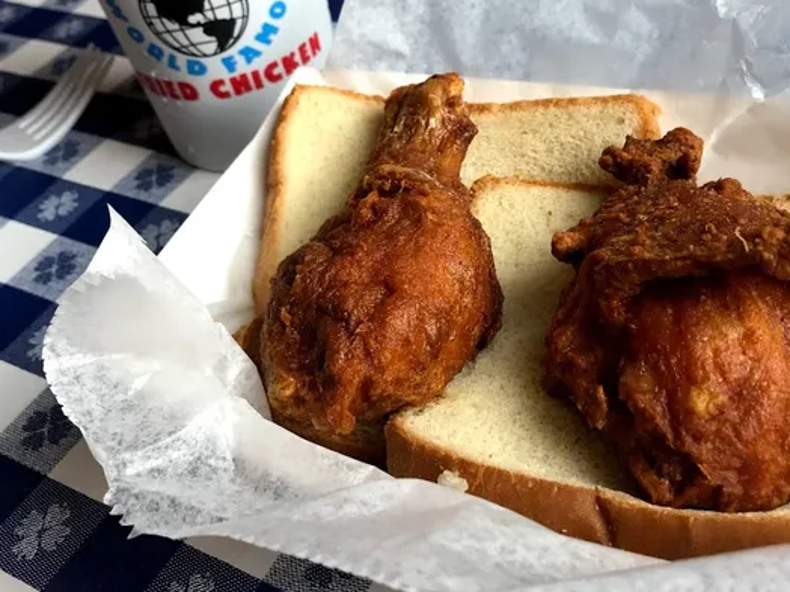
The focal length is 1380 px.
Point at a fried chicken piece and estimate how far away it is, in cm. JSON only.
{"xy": [385, 283], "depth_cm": 33.4}
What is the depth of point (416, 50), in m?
0.44
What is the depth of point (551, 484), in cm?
31.7
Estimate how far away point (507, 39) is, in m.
0.44
